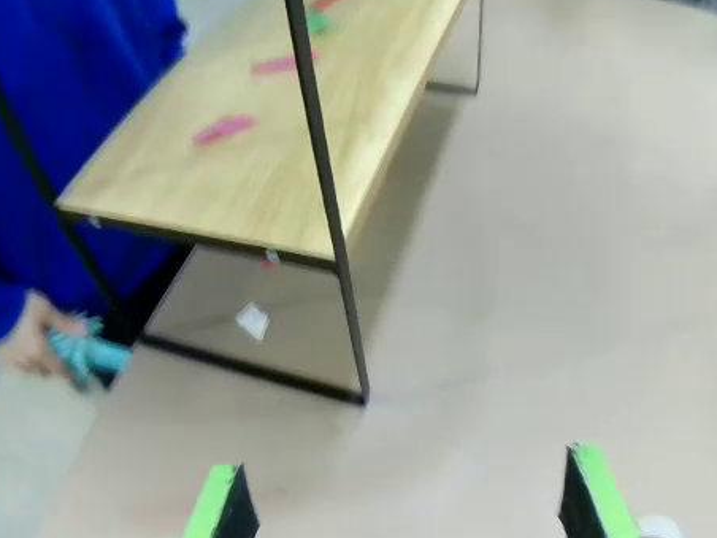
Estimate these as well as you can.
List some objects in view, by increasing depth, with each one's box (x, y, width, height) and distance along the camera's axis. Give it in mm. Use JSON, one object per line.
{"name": "pink strip", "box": [195, 116, 62, 30], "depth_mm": 361}
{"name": "pink strip", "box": [252, 51, 65, 24], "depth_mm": 403}
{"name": "green piece", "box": [306, 11, 26, 24], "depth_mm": 436}
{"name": "white paper piece", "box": [236, 303, 34, 40], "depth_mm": 470}

